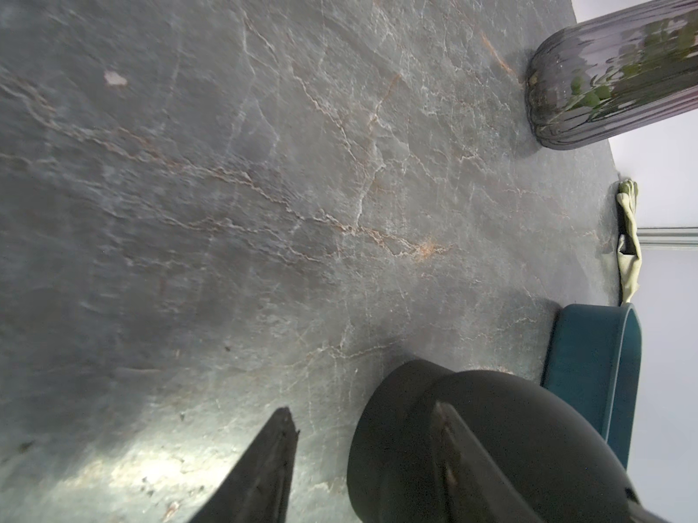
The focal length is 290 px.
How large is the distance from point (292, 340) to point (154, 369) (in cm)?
5.4

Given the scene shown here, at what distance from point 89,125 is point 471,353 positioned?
259 millimetres

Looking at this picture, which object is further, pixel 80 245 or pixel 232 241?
pixel 232 241

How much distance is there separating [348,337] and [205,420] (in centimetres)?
7.3

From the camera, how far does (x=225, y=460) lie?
0.126 meters

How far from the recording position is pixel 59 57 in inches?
3.51

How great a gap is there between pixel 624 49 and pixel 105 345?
0.373 metres

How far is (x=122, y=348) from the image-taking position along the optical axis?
103 mm

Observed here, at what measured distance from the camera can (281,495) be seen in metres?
0.084

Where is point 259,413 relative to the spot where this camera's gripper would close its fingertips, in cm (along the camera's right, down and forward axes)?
(-4.3, 1.4, 3.8)

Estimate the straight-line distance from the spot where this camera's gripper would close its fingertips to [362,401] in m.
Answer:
0.079

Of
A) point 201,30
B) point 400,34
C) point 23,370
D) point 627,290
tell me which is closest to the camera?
point 23,370

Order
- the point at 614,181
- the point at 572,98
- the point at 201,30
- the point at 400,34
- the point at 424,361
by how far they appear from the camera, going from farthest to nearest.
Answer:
the point at 614,181
the point at 572,98
the point at 424,361
the point at 400,34
the point at 201,30

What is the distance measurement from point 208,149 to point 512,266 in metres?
0.271

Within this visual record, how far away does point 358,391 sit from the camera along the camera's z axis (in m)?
0.168

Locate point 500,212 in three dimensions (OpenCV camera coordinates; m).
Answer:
(0.135, -0.041, 0.257)

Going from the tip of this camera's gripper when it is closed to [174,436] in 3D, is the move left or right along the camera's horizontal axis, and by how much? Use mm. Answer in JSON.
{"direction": "left", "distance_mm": 69}

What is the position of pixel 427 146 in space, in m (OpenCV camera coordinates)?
(0.052, -0.071, 0.192)

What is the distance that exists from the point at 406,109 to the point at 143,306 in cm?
16.5

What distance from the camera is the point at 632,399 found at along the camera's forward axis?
379 mm

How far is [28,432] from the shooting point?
0.091 meters

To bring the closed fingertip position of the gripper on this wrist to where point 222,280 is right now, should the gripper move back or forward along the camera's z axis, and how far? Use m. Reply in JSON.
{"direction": "forward", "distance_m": 0.025}

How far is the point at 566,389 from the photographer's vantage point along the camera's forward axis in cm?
31.5

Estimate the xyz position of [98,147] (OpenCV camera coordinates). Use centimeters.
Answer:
(-7.9, -3.4, 9.6)

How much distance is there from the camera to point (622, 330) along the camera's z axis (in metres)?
0.296

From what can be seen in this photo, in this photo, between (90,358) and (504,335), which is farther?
(504,335)

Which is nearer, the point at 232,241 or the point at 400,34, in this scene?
the point at 232,241
